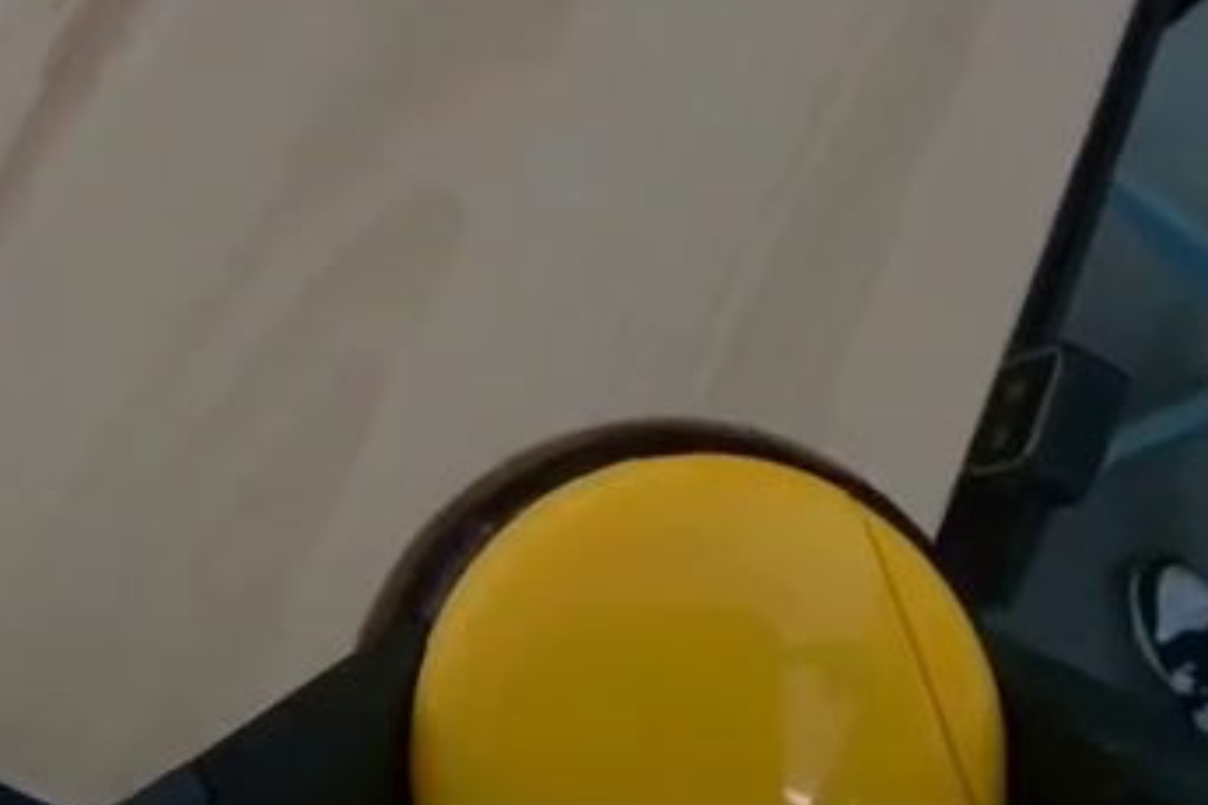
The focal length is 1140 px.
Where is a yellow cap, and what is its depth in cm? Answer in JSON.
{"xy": [709, 722], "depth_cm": 8.5}
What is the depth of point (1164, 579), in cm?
123.4
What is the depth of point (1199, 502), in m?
1.302
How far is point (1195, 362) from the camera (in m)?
1.327
